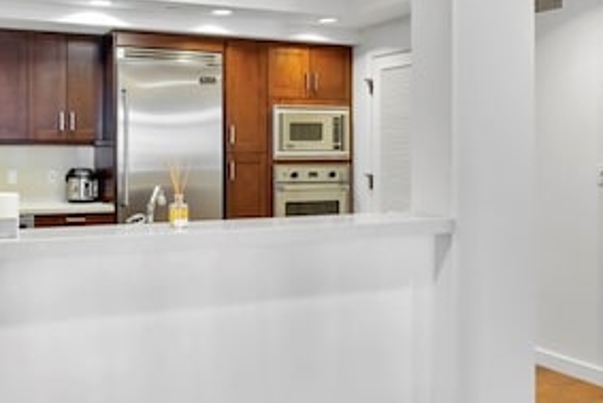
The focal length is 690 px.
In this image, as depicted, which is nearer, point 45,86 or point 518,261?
point 518,261

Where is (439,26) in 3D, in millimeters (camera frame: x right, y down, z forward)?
(554, -730, 2972)

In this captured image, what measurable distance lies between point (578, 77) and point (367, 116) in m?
1.82

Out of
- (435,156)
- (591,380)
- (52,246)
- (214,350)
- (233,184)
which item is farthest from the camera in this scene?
(233,184)

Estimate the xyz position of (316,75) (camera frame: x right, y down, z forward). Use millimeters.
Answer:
(99, -1039, 5737)

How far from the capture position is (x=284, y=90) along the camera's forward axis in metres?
5.57

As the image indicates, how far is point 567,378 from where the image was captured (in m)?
4.42

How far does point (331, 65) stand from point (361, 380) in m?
3.45

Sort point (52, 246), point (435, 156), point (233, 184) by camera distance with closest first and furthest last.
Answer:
point (52, 246) → point (435, 156) → point (233, 184)

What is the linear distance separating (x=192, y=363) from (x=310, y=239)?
63 cm

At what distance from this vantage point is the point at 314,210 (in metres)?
5.83

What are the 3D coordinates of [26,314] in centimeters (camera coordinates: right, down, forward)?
(-89, 37, 215)

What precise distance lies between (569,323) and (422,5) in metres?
2.31

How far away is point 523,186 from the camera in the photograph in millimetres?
3178

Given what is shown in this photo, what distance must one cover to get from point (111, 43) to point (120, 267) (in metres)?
2.93

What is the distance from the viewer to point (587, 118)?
431 cm

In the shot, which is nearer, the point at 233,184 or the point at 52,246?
the point at 52,246

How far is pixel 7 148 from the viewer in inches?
195

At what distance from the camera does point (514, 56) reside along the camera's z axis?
3091mm

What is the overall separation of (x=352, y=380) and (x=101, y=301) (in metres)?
1.10

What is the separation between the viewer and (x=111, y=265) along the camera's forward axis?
2.30 meters

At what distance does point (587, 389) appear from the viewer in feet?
13.9

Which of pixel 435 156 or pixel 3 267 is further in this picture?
pixel 435 156
